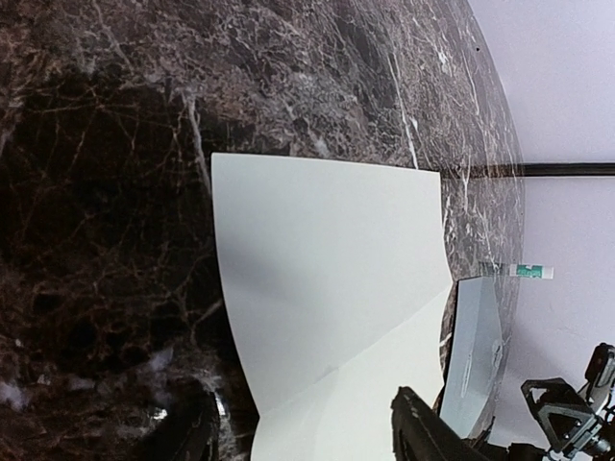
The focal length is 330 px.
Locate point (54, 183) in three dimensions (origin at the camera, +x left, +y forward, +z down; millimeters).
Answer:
(57, 62, -11)

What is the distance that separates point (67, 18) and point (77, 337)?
8.1 cm

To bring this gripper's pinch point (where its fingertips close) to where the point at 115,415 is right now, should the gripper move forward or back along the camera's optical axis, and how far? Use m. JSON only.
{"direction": "back", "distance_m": 0.021}

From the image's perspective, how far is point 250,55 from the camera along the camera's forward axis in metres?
0.10

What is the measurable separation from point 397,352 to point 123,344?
0.16 meters

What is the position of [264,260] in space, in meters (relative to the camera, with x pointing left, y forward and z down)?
(0.011, 0.108, 0.009)

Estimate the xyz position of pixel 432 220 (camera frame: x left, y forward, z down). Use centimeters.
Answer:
(-9.3, 21.7, -0.8)

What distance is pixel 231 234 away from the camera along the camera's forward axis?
0.323 ft

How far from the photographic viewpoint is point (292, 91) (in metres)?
0.12

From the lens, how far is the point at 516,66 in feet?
1.61

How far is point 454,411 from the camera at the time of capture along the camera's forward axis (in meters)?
0.30

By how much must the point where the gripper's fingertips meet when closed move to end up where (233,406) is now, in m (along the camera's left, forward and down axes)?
(0.025, 0.008, 0.006)

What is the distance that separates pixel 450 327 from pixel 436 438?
23.2cm

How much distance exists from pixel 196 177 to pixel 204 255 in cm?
2.3

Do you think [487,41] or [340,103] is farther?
[487,41]

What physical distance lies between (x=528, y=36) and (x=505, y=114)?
0.16 meters

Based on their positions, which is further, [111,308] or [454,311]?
[454,311]

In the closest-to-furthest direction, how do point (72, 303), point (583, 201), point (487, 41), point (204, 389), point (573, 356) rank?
point (72, 303)
point (204, 389)
point (487, 41)
point (573, 356)
point (583, 201)

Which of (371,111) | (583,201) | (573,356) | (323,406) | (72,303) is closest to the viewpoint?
(72,303)

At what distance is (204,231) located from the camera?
9.3 cm

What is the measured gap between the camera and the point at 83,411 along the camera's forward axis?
0.212 ft

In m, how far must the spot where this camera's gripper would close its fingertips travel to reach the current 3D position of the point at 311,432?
0.05

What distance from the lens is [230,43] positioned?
0.10 m

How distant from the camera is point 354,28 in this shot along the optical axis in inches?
5.78

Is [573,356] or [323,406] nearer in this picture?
[323,406]

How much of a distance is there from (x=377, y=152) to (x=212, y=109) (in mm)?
94

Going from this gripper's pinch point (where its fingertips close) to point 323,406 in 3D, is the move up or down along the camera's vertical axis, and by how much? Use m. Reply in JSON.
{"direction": "down", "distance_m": 0.025}
